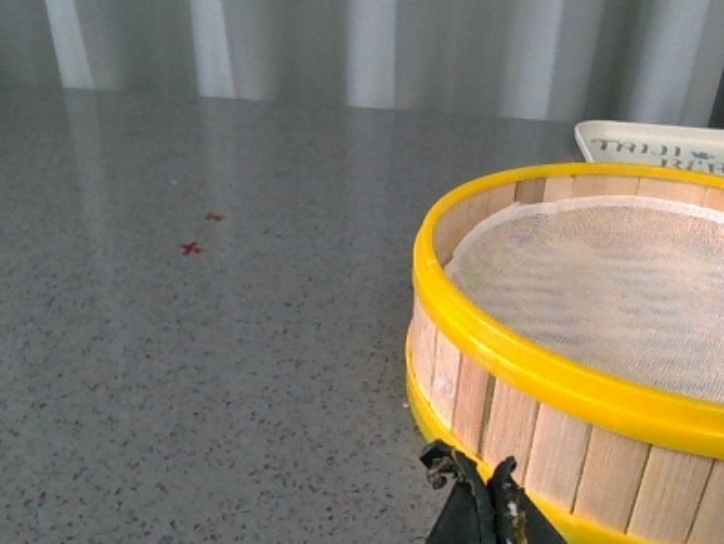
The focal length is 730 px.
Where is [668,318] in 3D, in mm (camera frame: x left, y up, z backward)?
(-135, -20, -312)

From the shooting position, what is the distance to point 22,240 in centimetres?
43.8

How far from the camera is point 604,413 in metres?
0.202

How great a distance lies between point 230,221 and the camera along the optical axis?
46.9 cm

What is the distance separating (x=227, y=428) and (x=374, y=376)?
69mm

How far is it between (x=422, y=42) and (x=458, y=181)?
0.210 m

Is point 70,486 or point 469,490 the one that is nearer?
point 469,490

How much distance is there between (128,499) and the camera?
9.71 inches

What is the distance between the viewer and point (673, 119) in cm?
69.3

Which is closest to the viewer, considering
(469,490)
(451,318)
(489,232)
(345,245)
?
(469,490)

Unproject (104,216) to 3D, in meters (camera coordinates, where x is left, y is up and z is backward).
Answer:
(0.161, 0.034, -0.472)

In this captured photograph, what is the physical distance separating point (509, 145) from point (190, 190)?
29.3 centimetres

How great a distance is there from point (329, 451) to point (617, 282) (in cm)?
16.4

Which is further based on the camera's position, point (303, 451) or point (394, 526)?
point (303, 451)

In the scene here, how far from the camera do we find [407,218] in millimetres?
482

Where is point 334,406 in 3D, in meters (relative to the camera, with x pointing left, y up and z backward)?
(0.011, -0.055, -0.298)

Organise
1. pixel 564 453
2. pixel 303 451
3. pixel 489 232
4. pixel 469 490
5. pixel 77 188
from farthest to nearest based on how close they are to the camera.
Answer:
pixel 77 188
pixel 489 232
pixel 303 451
pixel 564 453
pixel 469 490

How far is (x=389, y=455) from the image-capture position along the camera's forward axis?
26.9 cm

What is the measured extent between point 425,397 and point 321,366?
0.211 ft

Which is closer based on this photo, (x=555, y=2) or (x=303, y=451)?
(x=303, y=451)

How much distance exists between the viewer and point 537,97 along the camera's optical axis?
2.326 feet

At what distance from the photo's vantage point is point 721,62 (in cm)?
67.9

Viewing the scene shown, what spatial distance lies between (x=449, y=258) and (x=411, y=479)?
3.94 inches
